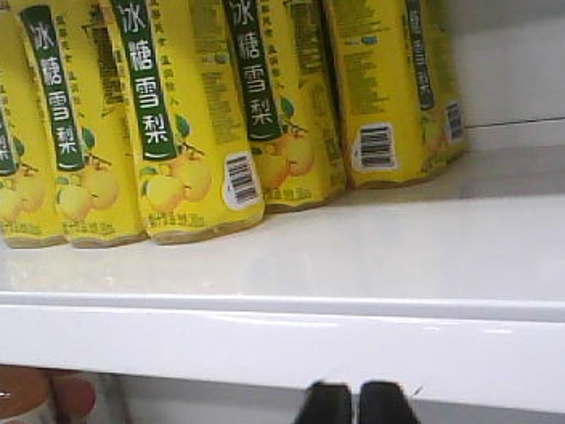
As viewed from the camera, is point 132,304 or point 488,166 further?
point 488,166

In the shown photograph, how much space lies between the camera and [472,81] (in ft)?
1.97

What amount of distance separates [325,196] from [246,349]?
17.1 centimetres

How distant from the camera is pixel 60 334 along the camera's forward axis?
0.42 metres

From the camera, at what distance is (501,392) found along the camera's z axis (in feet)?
0.94

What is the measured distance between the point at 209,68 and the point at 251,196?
3.12 inches

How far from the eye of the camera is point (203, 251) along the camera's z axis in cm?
45.2

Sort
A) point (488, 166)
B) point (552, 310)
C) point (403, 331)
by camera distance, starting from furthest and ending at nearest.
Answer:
1. point (488, 166)
2. point (403, 331)
3. point (552, 310)

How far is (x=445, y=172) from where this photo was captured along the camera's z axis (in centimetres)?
56.1

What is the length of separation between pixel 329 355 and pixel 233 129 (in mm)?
187

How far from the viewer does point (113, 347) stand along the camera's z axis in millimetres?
401

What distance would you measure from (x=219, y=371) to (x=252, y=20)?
21.4cm

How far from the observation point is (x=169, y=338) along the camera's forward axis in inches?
14.94

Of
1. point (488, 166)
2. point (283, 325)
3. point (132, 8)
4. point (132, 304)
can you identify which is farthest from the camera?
point (488, 166)

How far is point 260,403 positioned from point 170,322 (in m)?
0.44

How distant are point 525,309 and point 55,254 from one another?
343 millimetres

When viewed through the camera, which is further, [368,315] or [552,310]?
[368,315]

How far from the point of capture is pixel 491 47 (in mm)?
587

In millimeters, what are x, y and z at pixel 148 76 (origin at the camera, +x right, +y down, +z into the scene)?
(-75, -76, 458)

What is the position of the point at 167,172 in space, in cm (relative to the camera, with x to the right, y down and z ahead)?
(-6.8, -2.3, 48.0)

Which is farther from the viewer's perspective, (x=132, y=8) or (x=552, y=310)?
(x=132, y=8)

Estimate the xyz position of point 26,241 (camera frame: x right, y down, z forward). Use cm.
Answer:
(-17.4, 2.1, 56.1)

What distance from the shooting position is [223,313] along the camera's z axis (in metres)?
0.36
